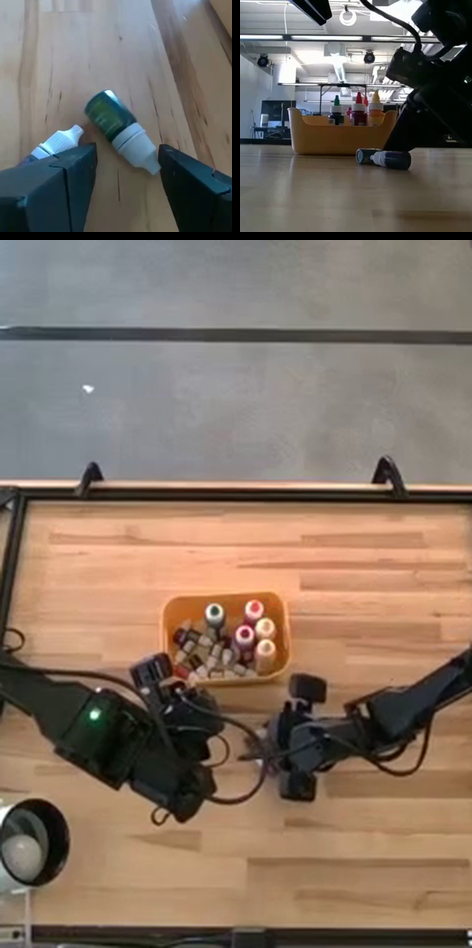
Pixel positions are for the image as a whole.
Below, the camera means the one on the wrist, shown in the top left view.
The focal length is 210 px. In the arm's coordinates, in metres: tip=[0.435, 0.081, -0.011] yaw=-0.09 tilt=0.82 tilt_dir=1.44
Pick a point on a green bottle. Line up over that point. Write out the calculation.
Green bottle: pixel (118, 129)
Where the gripper would land: (130, 151)
Error right in the picture ≈ -0.008 m
Error up in the picture ≈ 0.005 m
Picture right, in the arm's axes = (cos(yaw), sin(yaw)) = (cos(-0.09), sin(-0.09)) = (0.996, -0.090)
Picture up, in the arm's axes = (-sin(yaw), cos(yaw)) = (0.090, 0.996)
Move = error right × picture right + error up × picture up = -0.008 × (0.996, -0.090) + 0.005 × (0.090, 0.996) = (-0.008, 0.006) m
Target = tip + move = (0.435, 0.081) + (-0.008, 0.006) = (0.427, 0.087) m
Distance to move = √((-0.008)² + 0.006²) = 0.010 m
Lined up before the move (within 0.02 m)? 0.010 < 0.02, so yes
